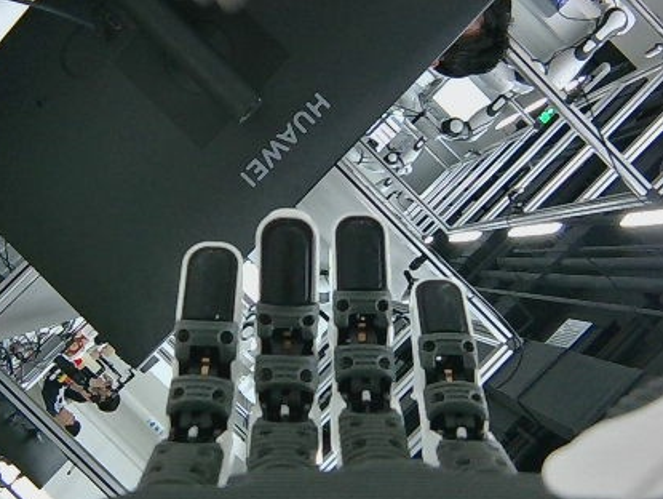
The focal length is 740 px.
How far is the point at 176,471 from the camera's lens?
0.158 meters

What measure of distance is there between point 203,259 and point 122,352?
0.547 m

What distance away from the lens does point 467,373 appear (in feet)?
0.739

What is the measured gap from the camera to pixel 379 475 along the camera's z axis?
10.7cm

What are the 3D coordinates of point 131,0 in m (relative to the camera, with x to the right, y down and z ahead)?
(-0.165, -0.205, 0.608)

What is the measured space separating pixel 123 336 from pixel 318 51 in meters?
0.331

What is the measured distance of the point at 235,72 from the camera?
62.3cm

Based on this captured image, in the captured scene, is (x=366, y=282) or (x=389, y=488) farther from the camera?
(x=366, y=282)

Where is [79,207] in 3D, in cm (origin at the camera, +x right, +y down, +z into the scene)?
(-24.5, -4.1, 70.9)

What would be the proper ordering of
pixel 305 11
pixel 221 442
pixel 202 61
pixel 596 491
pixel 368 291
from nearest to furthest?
1. pixel 596 491
2. pixel 221 442
3. pixel 368 291
4. pixel 202 61
5. pixel 305 11

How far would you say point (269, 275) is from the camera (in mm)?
215

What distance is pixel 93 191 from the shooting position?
70.6 centimetres

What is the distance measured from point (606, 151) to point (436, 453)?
2.298 meters

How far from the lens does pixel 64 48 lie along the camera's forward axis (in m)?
0.701

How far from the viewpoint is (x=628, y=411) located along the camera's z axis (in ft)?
0.344

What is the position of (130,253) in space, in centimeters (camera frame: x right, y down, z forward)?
(-19.5, 0.4, 70.9)

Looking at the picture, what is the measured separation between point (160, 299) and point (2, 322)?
1676mm

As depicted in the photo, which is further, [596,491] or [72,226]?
[72,226]

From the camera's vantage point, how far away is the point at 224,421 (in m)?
0.181

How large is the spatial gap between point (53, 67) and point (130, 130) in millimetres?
98

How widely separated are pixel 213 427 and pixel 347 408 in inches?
1.79

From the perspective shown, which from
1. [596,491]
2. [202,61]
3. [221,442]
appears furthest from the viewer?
[202,61]
